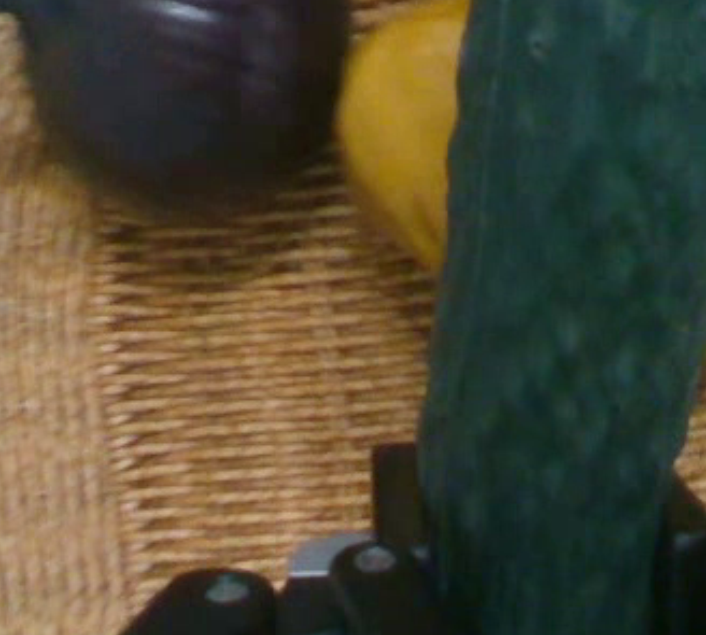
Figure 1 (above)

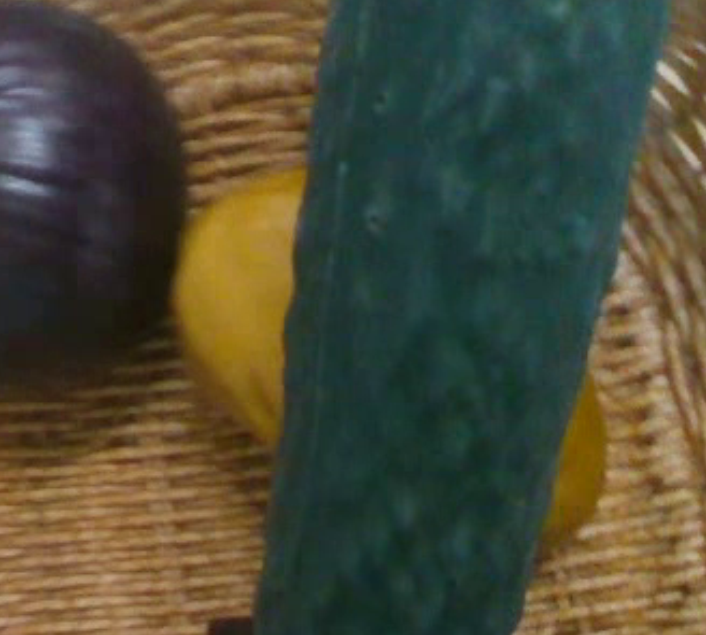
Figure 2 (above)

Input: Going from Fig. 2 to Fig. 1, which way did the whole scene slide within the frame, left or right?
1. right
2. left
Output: 1.
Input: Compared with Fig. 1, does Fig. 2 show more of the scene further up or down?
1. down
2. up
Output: 2.
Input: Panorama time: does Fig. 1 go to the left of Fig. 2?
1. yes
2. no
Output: 1.
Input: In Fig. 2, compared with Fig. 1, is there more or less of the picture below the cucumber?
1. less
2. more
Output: 1.
